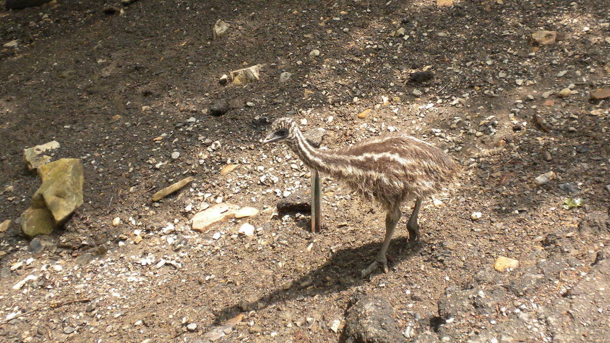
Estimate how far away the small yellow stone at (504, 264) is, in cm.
242.6
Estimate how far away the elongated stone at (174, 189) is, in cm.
273.1
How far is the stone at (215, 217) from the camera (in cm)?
261.5
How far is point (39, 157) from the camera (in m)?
2.86
